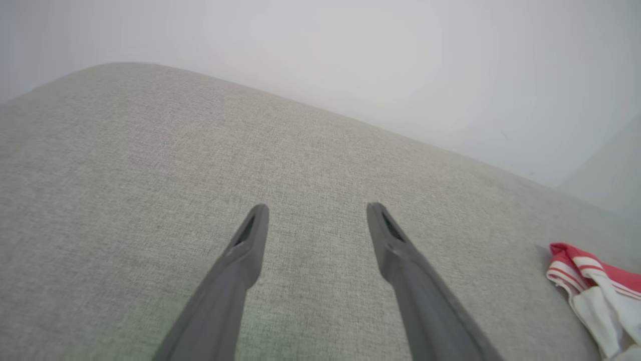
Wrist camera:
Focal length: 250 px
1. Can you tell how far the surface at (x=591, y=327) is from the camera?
~17.9 centimeters
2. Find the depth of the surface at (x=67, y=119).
~21.4 centimeters
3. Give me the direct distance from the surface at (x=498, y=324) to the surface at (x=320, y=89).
~45.6 centimeters
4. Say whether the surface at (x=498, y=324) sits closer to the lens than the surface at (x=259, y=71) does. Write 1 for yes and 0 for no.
1
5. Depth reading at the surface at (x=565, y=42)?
~44.3 centimeters
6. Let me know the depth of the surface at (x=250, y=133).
~25.8 centimeters
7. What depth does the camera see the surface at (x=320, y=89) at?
~51.0 centimeters
